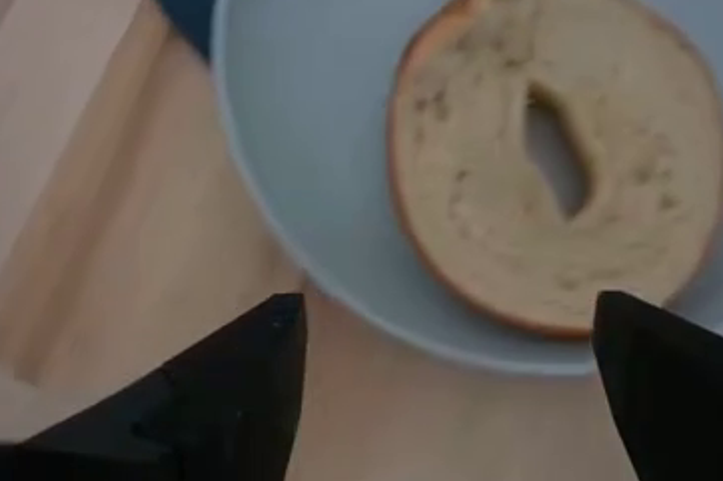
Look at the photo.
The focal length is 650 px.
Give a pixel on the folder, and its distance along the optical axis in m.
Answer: This photo doesn't show any folder.
Do you have the plate in sight? Return a boolean.
Answer: true
